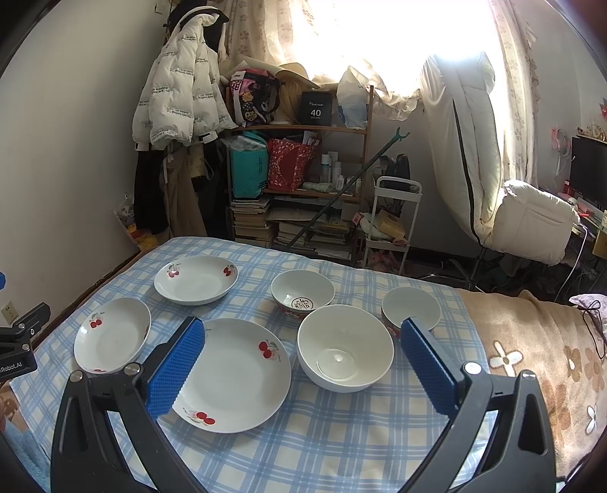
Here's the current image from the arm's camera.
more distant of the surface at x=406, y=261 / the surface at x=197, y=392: surface at x=406, y=261
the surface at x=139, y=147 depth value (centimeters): 78.1
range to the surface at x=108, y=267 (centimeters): 100.7
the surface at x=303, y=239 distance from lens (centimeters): 123.6
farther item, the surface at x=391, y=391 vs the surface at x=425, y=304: surface at x=425, y=304
